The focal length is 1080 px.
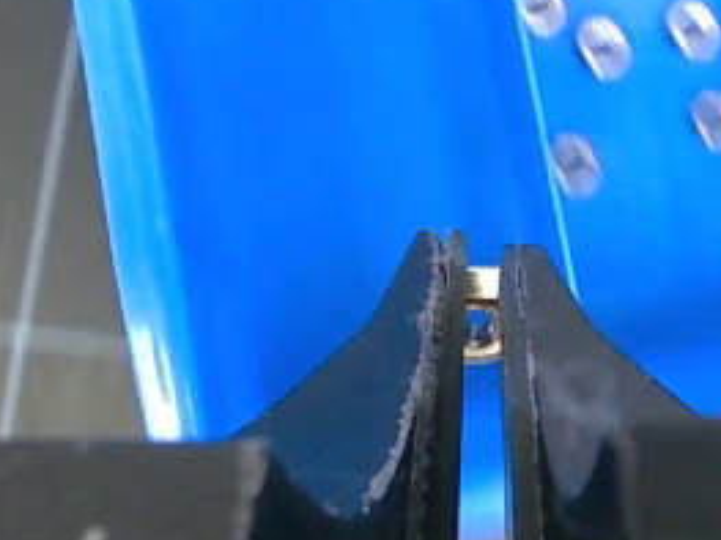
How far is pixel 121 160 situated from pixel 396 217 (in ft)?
0.319

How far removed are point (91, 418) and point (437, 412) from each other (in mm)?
234

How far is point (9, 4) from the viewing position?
307 millimetres

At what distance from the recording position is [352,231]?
30.1 centimetres

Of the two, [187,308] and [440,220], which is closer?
[187,308]

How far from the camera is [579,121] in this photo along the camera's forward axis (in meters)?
0.298

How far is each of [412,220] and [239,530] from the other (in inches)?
10.50

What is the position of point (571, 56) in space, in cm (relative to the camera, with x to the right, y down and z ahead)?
(6.0, -6.0, 29.7)

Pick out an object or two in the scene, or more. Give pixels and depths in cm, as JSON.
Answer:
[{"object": "loose nuts", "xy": [607, 50], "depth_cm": 29.5}, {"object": "blue tray", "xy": [113, 165], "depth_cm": 22.3}]

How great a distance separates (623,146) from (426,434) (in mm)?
228

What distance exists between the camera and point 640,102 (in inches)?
11.69

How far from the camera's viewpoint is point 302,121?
301 millimetres

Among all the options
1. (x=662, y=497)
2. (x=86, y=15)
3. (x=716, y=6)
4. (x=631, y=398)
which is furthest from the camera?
(x=716, y=6)

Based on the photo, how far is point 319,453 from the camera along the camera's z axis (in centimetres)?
8.0

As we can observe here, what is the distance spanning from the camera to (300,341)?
0.303m

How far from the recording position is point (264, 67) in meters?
0.300

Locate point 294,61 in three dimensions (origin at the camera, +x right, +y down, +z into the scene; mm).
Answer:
(-18, -58, 300)

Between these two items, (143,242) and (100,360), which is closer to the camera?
(143,242)
